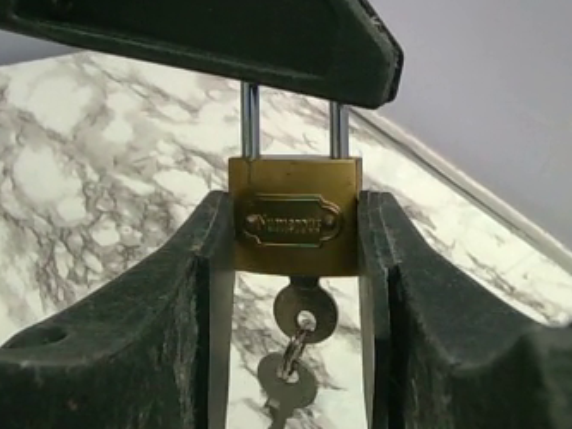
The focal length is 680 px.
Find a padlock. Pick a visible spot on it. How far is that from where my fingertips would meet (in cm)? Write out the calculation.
Where the fingertips would meet: at (300, 202), depth ≈ 14.9 cm
Padlock: at (296, 203), depth ≈ 14.0 cm
Ahead = object depth - fingertip depth = 14.0 - 14.9 = -0.9 cm
Right of the fingertips ≈ 0.0 cm
Down from the fingertips ≈ -0.1 cm
Straight-line distance = sqrt(ahead^2 + right^2 + down^2) = sqrt((-0.9)^2 + 0.0^2 + (-0.1)^2) = 0.9 cm
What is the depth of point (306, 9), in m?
0.140
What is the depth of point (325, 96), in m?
0.142
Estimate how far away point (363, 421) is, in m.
0.035
